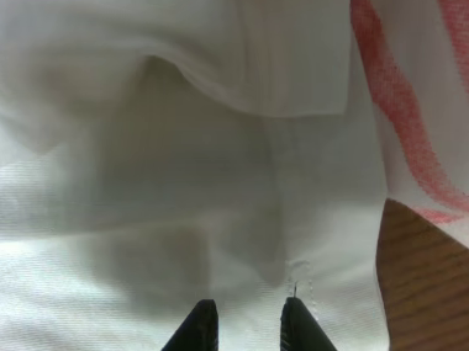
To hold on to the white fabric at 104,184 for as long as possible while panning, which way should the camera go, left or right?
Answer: left
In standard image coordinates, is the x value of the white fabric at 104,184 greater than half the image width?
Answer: no
